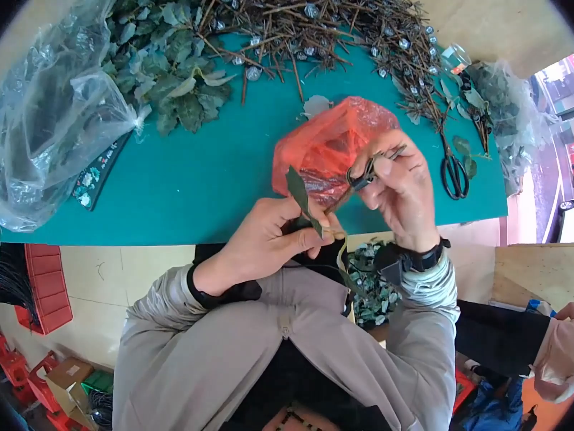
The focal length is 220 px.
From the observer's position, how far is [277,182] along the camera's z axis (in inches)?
11.75

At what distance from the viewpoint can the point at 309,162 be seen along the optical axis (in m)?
0.323

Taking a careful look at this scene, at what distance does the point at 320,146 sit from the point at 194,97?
0.724 feet

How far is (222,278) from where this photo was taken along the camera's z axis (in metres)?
0.213

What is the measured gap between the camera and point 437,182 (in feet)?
1.219

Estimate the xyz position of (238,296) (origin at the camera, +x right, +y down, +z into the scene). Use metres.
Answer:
(-0.062, 0.102, 0.261)

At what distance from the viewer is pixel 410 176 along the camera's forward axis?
167 millimetres

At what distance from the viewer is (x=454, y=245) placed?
1327mm

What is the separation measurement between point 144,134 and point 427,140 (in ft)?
1.717

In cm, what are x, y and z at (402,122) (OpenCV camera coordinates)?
(23.1, -18.7, 36.9)

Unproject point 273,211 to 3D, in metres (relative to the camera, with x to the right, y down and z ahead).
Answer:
(-0.012, -0.004, 0.194)

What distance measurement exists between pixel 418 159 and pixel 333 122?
180 mm

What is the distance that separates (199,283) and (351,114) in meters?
0.343

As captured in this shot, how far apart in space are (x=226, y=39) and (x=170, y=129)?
0.235 meters

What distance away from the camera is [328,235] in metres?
0.193

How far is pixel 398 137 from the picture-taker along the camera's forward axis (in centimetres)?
17.2

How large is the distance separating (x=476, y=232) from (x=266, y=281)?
6.036 ft

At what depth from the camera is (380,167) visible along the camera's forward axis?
0.168 meters
